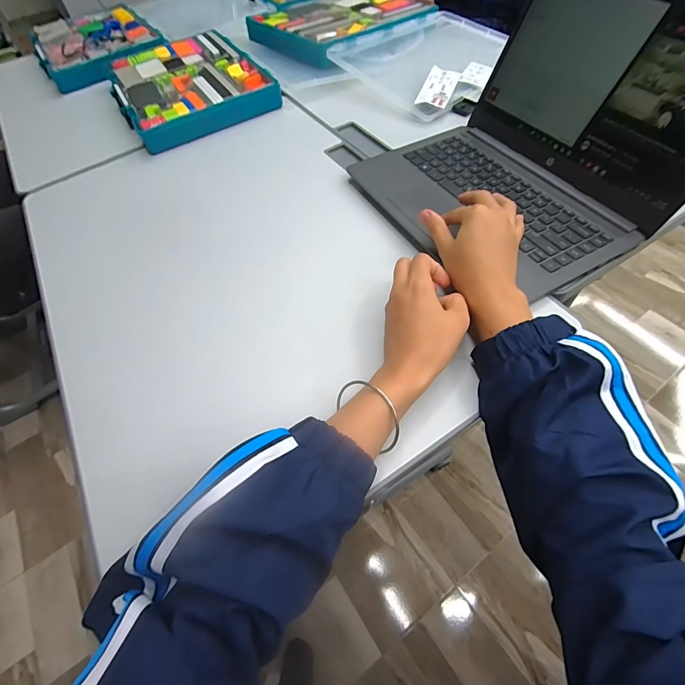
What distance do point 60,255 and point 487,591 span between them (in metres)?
1.020

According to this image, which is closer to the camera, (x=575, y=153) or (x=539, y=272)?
(x=539, y=272)

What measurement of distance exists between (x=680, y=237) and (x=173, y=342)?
1596 millimetres

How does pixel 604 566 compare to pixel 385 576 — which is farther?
pixel 385 576

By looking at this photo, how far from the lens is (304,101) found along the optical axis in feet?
2.150

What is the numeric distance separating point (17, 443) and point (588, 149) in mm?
1522

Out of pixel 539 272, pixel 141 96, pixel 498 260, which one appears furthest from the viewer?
pixel 141 96

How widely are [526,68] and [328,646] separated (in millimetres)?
1052

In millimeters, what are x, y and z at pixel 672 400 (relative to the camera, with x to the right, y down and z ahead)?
(876, 153, 950)

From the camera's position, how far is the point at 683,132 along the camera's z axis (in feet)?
1.230

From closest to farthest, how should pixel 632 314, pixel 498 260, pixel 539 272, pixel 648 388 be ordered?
1. pixel 498 260
2. pixel 539 272
3. pixel 648 388
4. pixel 632 314

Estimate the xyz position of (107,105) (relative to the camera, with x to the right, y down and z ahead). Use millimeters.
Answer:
(-519, -524, 791)

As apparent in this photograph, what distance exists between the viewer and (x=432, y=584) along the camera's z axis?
0.769 metres

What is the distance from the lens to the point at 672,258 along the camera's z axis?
1188mm

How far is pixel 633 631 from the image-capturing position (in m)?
0.206

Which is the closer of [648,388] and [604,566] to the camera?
[604,566]

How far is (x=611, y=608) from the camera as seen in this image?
0.218 metres

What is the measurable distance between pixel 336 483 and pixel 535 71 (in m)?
0.581

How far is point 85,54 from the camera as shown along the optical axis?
0.771 m

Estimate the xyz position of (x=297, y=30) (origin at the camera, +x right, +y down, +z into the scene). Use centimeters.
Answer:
(-8.9, -61.9, 71.1)

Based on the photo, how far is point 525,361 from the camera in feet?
0.955

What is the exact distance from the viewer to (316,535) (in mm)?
240

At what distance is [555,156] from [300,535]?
0.544m
